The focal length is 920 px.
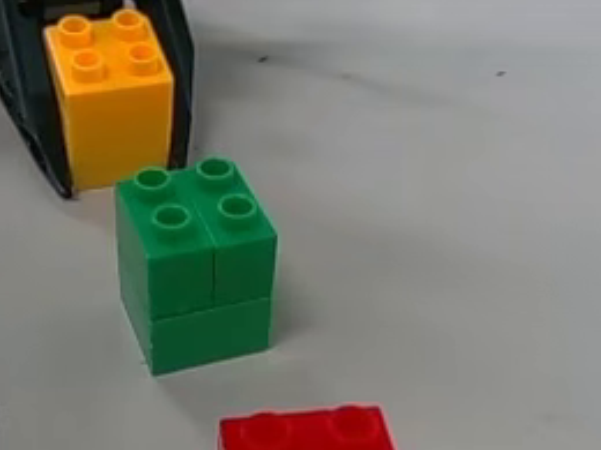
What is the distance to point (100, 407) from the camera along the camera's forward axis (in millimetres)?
203

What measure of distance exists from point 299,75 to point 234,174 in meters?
0.12

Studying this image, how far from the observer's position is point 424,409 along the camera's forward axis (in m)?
0.21

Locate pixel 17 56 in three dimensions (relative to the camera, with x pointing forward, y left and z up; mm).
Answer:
(261, 81, 48)

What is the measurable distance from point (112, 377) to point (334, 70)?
15.1 centimetres

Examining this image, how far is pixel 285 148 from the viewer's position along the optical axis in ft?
0.93

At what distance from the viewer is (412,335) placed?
22.7 centimetres

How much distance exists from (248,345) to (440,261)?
0.06m

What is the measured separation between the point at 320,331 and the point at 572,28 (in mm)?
189

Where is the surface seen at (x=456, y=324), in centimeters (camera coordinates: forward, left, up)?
(23.1, -3.9, -2.5)

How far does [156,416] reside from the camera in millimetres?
203

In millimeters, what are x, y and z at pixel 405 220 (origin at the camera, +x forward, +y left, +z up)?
(260, -29, 1)

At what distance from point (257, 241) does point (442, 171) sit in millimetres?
97

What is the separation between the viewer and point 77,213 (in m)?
0.26

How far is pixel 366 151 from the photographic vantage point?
285 mm

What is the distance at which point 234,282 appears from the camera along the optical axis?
20.3 cm

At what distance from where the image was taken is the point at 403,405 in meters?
0.21

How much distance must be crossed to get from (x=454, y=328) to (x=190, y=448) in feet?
0.24
